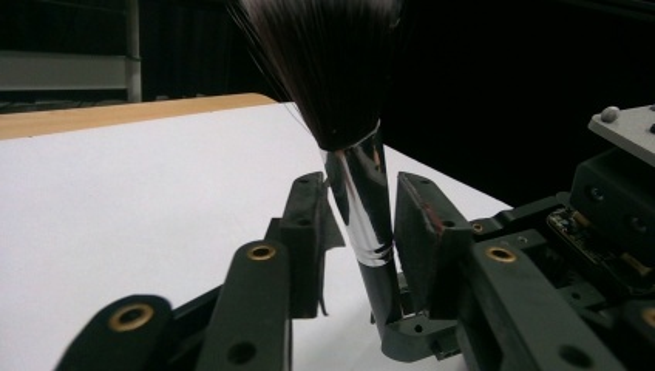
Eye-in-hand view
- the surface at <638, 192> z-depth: 12.7 cm
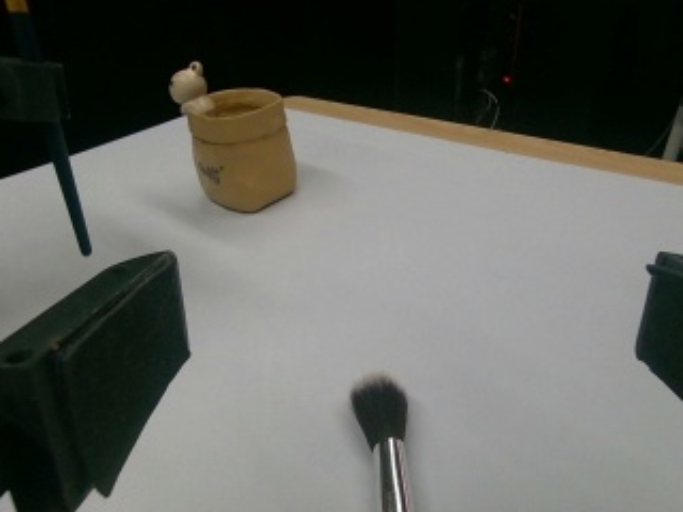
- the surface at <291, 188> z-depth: 38.2 cm
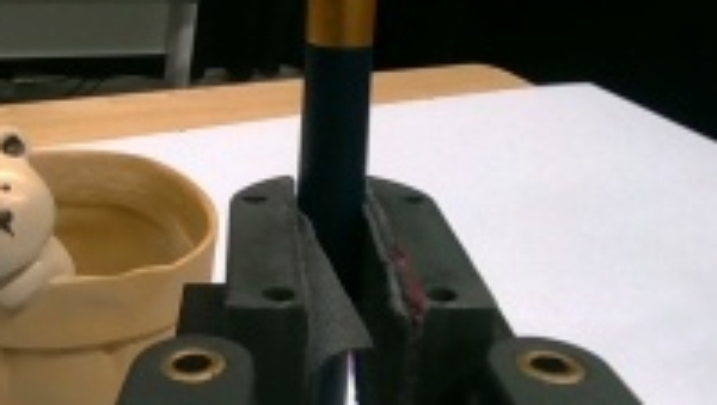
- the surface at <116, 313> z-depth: 17.8 cm
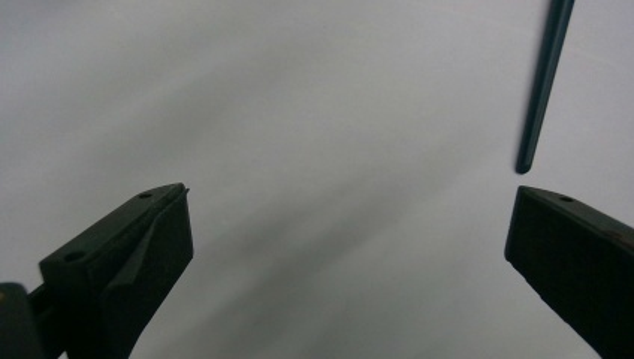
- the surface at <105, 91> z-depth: 12.3 cm
